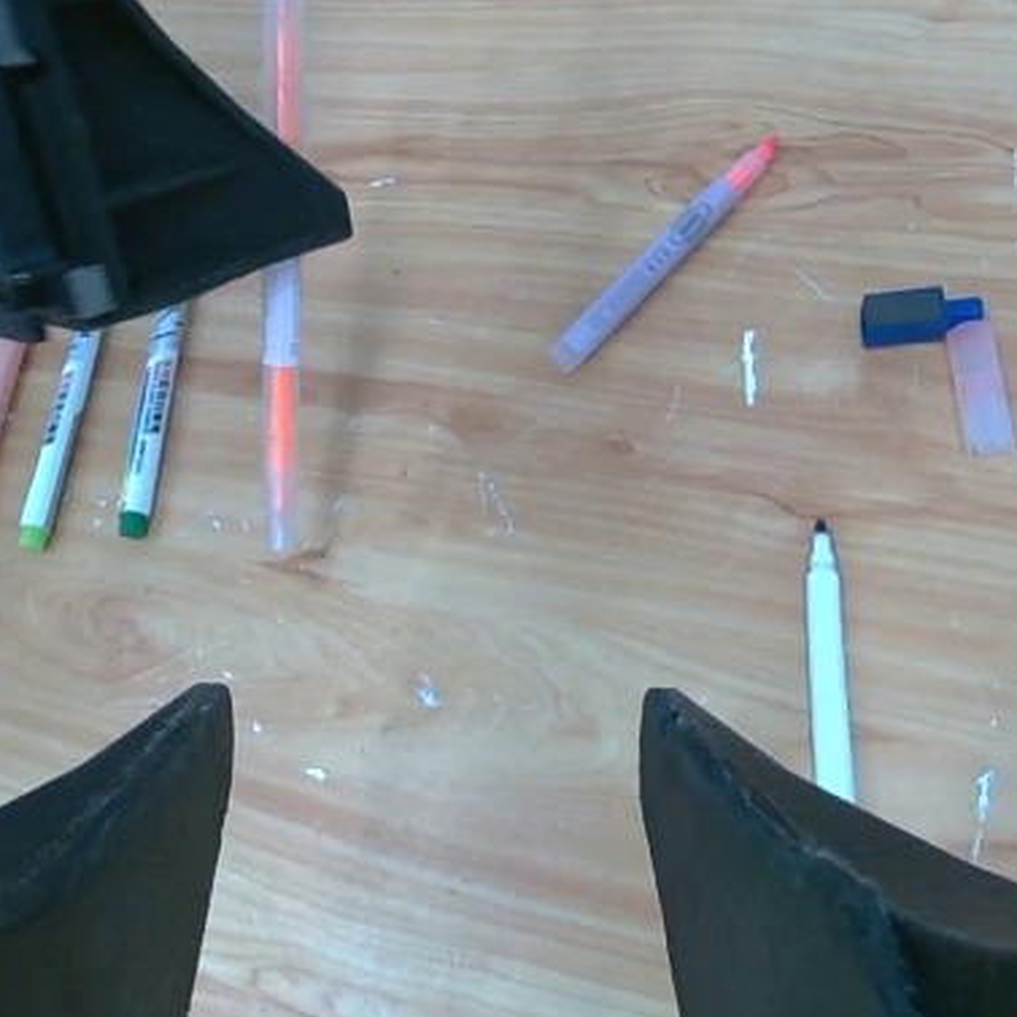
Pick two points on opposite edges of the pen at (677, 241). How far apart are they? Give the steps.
Actual span ≈ 10.4 cm
Edge pixels: (559, 363), (775, 141)
Apparent span = √((775 - 559)² + (363 - 141)²) = 310 px
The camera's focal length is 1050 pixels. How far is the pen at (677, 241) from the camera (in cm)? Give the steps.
Depth = focal length × actual span / apparent span = 1050 × 10.4 / 310 = 35.2 cm
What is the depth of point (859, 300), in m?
0.327
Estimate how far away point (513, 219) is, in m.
0.370
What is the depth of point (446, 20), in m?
0.405
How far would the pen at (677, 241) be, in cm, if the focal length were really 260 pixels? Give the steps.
Depth = focal length × actual span / apparent span = 260 × 10.4 / 310 = 8.7 cm
